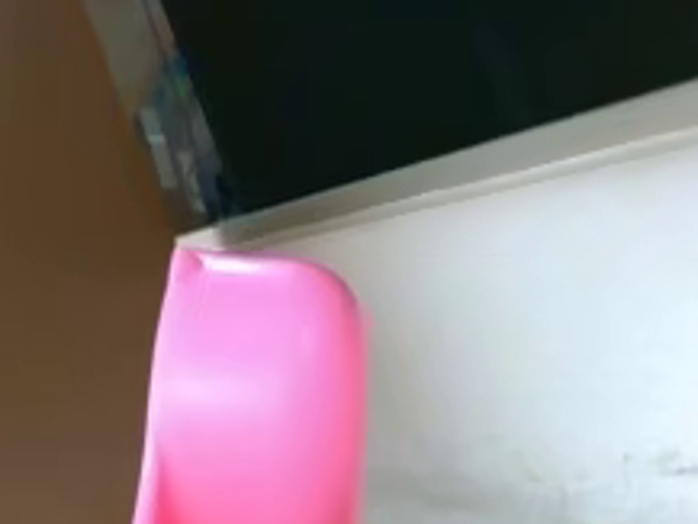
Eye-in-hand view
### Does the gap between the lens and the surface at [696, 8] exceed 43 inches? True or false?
true

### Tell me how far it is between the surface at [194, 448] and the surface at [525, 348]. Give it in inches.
25.3 inches

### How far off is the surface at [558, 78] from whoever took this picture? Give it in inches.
52.4 inches

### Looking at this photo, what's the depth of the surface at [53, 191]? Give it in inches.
38.3 inches

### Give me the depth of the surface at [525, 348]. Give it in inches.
29.0 inches

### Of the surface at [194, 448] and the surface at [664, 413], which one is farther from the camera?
the surface at [664, 413]

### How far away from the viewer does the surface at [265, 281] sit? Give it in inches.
4.7 inches

